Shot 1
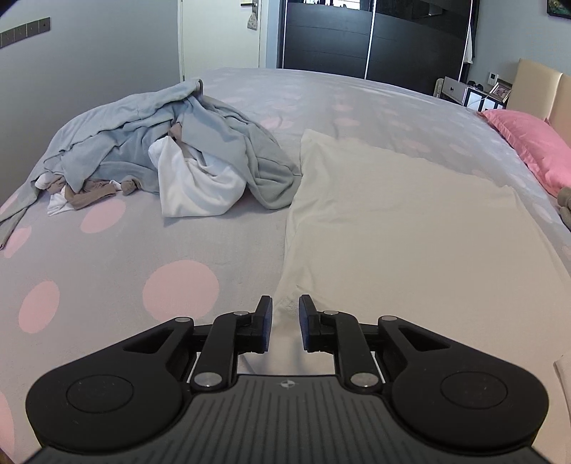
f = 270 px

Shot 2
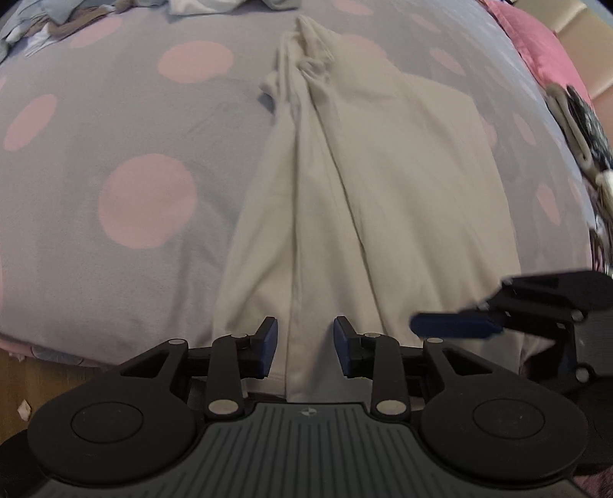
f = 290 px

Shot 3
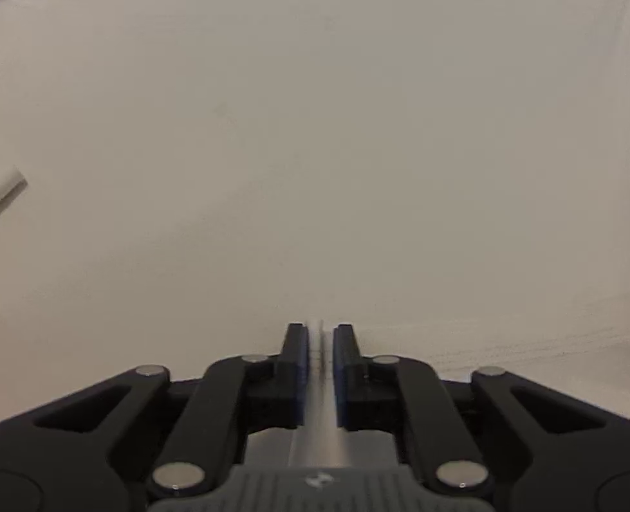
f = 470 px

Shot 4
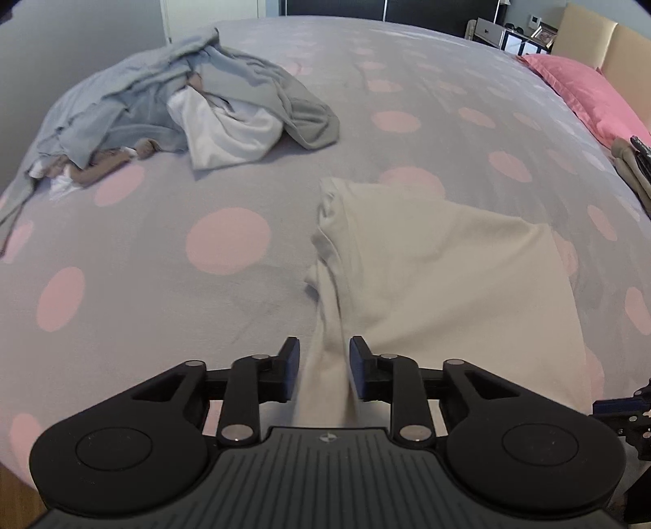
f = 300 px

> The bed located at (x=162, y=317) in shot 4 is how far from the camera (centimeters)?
21.4 centimetres
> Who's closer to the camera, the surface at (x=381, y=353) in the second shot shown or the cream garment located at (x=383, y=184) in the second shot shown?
the surface at (x=381, y=353) in the second shot shown
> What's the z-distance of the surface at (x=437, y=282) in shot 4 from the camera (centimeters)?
22.1 centimetres
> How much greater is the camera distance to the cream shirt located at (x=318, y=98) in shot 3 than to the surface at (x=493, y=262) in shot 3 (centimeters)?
4.4 centimetres
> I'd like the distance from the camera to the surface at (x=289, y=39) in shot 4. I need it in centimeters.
65.0 centimetres
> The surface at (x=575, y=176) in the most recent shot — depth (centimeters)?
43.8 centimetres
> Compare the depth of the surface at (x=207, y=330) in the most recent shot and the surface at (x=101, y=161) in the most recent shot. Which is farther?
the surface at (x=101, y=161) in the most recent shot
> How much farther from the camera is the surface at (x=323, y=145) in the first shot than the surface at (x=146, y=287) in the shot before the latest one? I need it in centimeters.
28.6 centimetres
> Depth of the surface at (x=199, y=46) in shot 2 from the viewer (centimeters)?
20.8 centimetres
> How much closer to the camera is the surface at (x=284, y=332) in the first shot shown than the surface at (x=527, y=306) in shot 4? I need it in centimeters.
2.9 centimetres
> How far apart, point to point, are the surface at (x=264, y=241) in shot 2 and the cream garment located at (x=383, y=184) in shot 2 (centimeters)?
9.6 centimetres
